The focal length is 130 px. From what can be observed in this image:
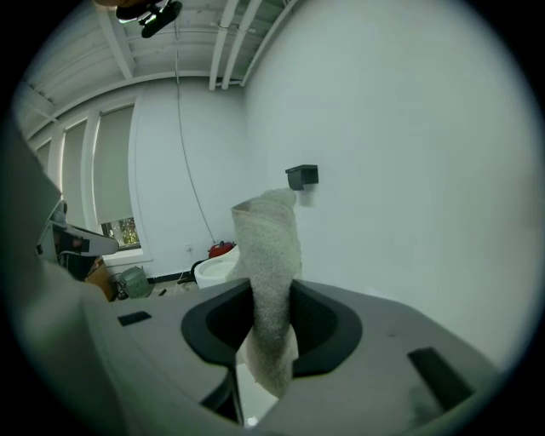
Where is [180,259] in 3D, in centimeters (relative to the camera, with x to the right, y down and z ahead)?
(-120.8, 64.7, 144.0)

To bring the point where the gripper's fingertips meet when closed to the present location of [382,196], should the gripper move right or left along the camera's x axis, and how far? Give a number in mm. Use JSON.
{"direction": "right", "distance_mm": 455}

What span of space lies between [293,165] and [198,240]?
1.48m

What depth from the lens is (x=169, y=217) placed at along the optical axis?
4.496ft

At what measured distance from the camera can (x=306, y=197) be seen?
0.82 metres

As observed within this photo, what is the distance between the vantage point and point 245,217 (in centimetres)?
10.7

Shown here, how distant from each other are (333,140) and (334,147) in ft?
0.13

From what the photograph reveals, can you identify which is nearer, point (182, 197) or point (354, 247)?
point (354, 247)

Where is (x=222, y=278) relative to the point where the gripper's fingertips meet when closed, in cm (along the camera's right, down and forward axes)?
(-35.8, 45.6, 76.5)

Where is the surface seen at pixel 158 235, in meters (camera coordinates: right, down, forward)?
(-1.427, 0.316, 1.313)

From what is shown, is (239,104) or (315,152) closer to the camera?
(315,152)

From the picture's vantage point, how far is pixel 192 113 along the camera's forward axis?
1338mm

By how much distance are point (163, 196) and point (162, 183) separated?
0.524ft

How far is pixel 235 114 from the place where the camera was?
1.58 meters

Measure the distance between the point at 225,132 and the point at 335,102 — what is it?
60.14 inches

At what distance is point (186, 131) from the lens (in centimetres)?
134.1

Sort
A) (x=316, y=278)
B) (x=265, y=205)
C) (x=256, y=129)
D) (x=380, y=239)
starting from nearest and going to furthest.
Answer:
(x=265, y=205) < (x=380, y=239) < (x=316, y=278) < (x=256, y=129)

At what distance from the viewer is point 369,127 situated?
0.40m

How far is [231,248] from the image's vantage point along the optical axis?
145.5 centimetres

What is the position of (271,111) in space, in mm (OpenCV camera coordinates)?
(2, -909, 1012)

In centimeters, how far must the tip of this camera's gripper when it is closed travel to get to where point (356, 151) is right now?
62.7

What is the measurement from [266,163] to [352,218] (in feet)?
3.19

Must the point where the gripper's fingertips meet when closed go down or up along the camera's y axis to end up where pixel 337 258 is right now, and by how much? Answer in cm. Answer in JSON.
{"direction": "down", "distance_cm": 21.8}

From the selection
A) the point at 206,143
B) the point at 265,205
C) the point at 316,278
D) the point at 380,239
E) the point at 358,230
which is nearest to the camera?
the point at 265,205

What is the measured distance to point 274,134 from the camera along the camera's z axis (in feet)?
3.38

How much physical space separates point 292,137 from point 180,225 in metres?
1.60
